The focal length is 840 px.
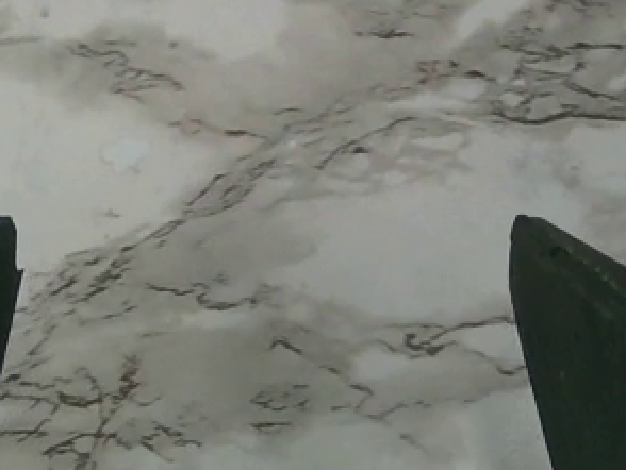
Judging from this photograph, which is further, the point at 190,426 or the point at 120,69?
the point at 120,69

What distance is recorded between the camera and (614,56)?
0.237 meters

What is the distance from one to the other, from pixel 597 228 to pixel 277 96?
0.096 m

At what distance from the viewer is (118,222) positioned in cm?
23.4

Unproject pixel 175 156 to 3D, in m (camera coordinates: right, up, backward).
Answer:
(-0.040, 0.023, -0.240)

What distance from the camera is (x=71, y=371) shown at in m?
0.219

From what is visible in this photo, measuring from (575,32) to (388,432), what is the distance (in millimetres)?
126

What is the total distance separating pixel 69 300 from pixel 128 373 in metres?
0.027

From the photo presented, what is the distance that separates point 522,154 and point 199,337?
0.099 m

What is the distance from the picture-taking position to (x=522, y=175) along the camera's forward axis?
8.89 inches

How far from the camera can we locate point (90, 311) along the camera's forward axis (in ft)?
0.738

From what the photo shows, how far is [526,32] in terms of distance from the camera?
24.3cm

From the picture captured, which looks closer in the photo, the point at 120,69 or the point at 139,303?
the point at 139,303

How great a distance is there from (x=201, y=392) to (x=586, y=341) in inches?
4.80

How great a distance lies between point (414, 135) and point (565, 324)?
0.121m

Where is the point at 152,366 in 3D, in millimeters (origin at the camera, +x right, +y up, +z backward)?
(-41, -33, -217)

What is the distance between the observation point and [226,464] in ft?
0.676

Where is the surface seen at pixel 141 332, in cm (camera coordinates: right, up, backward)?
(-4.5, -2.5, -22.1)

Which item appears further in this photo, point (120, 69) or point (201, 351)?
point (120, 69)

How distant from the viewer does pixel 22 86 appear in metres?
0.257

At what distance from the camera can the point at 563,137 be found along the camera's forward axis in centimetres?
22.8
